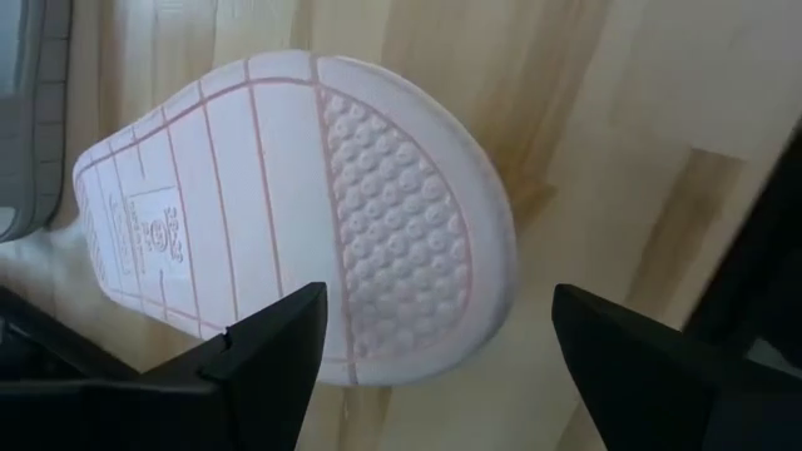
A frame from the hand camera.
Question: To center the pink slide at (298, 176) on the gripper's axis, what sideways and vertical motion is required?
Answer: left: 4.0 cm and up: 3.1 cm

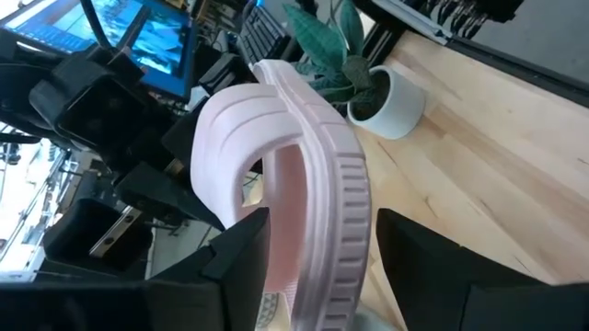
Question: To center the pink slide at (269, 120) on the gripper's axis, what sideways and vertical motion is required?
Answer: left: 2.2 cm and up: 3.2 cm

